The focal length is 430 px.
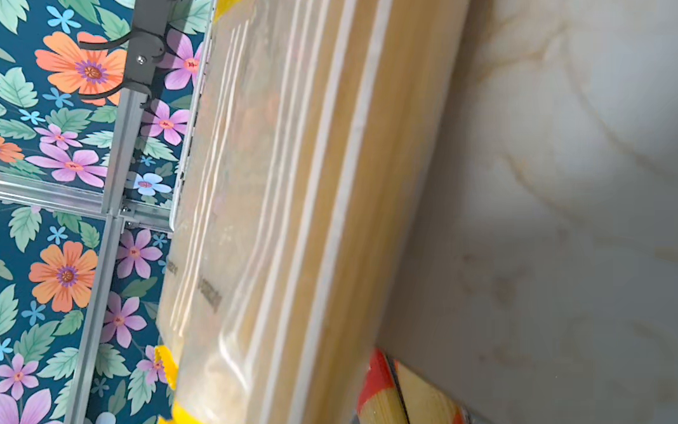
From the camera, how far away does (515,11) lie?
6.9 centimetres

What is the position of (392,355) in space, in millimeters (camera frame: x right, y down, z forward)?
(10, 26, 84)

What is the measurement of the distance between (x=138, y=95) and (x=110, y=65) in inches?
1.91

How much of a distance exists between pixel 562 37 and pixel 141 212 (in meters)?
0.829

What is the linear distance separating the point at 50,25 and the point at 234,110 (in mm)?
411

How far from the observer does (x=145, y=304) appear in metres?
0.763

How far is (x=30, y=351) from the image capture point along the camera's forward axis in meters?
0.635

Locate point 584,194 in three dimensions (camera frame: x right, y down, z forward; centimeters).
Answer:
(3.1, -0.2, 6.0)

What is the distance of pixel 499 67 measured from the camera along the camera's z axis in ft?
0.231

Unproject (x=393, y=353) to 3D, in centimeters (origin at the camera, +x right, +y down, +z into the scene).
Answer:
(1.0, 2.5, 8.3)

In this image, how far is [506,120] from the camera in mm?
69

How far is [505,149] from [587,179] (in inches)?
0.50

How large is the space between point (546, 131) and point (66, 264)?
32.83 inches

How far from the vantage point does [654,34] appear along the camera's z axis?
0.055m

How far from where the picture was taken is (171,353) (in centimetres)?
15.9

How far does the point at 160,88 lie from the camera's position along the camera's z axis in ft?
1.656

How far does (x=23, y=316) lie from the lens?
2.115ft
